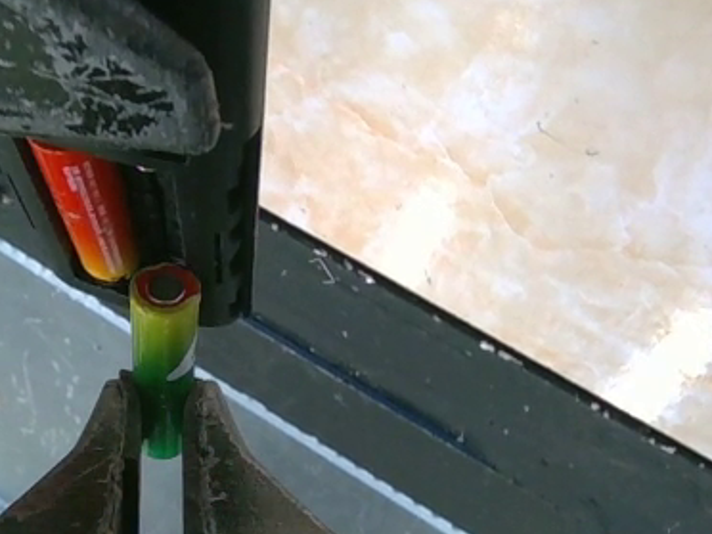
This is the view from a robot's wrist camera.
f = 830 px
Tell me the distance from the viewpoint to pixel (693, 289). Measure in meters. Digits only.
0.298
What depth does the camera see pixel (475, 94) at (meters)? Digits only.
0.288
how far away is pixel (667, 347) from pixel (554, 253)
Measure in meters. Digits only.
0.051
